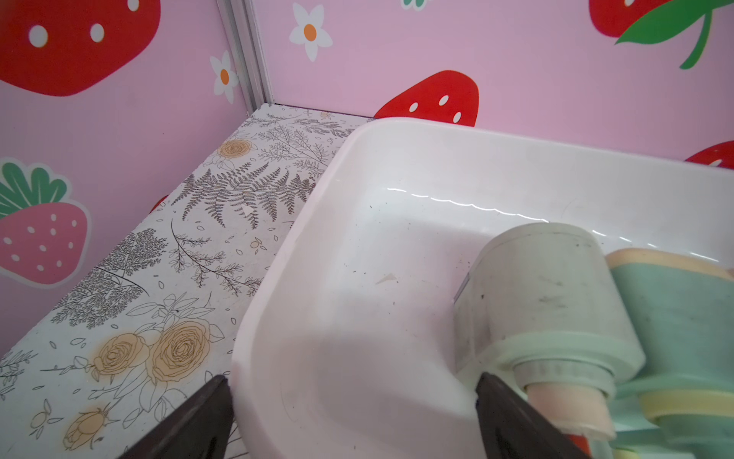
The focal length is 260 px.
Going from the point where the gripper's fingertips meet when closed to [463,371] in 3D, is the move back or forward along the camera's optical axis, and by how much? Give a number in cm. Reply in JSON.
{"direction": "forward", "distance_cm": 5.1}

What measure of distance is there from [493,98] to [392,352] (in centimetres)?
37.7

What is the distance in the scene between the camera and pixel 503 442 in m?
0.079

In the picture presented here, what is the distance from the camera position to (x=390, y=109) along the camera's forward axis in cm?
42.7

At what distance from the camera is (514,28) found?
32.0 cm

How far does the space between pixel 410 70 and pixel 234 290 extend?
37.2cm

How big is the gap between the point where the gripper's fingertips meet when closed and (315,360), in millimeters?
83

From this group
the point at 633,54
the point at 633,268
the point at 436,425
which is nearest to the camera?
the point at 633,268

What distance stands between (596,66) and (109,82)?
53.6 centimetres

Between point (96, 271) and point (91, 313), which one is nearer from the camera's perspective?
point (91, 313)

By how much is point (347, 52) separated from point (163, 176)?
0.303m

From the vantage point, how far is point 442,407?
155 mm

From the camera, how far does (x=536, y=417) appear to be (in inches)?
2.74

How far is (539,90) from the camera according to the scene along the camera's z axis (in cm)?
35.3

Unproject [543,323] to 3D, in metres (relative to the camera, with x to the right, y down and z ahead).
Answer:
(0.073, 0.031, 0.100)

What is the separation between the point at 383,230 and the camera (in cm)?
23.5

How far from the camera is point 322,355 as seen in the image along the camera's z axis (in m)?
0.172

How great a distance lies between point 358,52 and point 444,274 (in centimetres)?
34.7

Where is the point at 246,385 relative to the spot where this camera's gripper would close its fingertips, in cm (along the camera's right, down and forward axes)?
(-4.4, 0.4, 0.5)

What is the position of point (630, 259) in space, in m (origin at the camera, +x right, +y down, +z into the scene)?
(0.133, 0.010, 0.124)

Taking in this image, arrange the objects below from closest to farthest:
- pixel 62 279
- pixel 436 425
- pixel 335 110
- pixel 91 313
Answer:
1. pixel 436 425
2. pixel 91 313
3. pixel 62 279
4. pixel 335 110

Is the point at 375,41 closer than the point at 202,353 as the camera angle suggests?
No

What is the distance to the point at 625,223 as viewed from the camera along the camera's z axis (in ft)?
0.726

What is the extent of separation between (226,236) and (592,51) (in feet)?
1.544

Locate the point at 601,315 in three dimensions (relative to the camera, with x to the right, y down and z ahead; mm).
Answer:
(93, 28, 97)

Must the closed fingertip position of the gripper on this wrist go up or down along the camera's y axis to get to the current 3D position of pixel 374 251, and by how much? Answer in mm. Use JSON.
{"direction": "up", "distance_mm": 39}

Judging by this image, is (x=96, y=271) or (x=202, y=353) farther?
(x=96, y=271)
